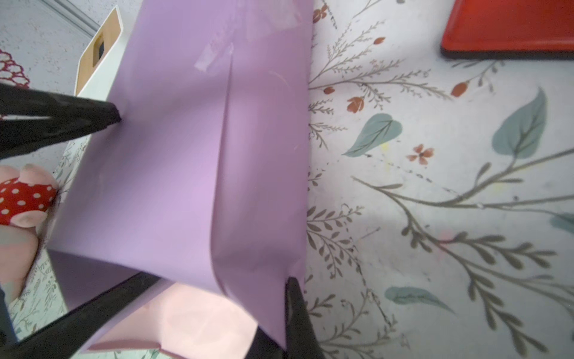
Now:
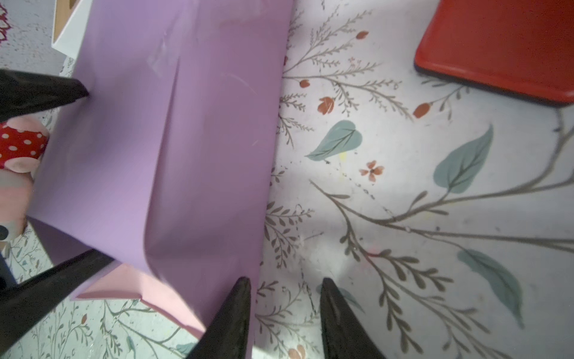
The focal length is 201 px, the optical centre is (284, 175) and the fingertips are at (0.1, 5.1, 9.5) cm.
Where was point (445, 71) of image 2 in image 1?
[478, 47]
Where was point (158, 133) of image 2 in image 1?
[217, 130]
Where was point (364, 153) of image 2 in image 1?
[408, 139]
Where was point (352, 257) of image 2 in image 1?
[422, 248]
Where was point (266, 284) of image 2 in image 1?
[321, 300]
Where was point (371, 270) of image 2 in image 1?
[448, 260]
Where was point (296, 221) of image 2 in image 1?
[345, 222]
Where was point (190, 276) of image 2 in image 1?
[256, 286]
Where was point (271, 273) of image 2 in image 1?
[324, 287]
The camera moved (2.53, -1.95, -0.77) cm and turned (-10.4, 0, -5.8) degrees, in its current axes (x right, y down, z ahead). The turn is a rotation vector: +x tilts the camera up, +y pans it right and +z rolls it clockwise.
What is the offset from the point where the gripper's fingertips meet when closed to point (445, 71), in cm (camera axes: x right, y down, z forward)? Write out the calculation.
In image 1: (478, 47)
Lens distortion: small
With the camera's turn undone = (478, 47) rotated by (10.4, 0, 5.8) degrees = (521, 13)
Disparity in x = 521 - 445 = 76 px
Pixels from centre = 521 - 284 = 237 px
Depth = (focal length × move right - pixels from centre × move ahead) / disparity = (201 × 2.53 - 237 × (-0.77)) / 76 = (508.53 - (-182.49)) / 76 = 691.02 / 76 = 9.1 cm
Right of the camera ≈ 7.3 cm
Down from the camera ≈ -4.4 cm
Offset = (right, down, depth) - fingertips = (7.3, -4.4, 9.1) - (0.1, 5.1, 9.5) = (7.2, -9.5, -0.4) cm
Between the fingers? no
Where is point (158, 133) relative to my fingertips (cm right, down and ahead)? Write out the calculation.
In image 1: (217, 130)
Lens distortion: small
With the camera's turn undone = (217, 130) rotated by (10.4, 0, 5.8) degrees = (220, 82)
Disparity in x = 220 - 158 = 62 px
Pixels from centre = 220 - 284 = -64 px
Depth = (focal length × move right - pixels from centre × move ahead) / disparity = (201 × 2.53 - (-64) × (-0.77)) / 62 = (508.53 - 49.28) / 62 = 459.25 / 62 = 7.4 cm
Right of the camera = (x - centre x) × depth / focal length = (158 - 284) × 7.4 / 201 = -4.6 cm
Down from the camera = (y - centre y) × depth / focal length = (133 - 175) × 7.4 / 201 = -1.5 cm
Offset = (right, down, depth) - fingertips = (-4.6, -1.5, 7.4) - (0.1, 5.1, 9.5) = (-4.7, -6.6, -2.1) cm
Between the fingers? no
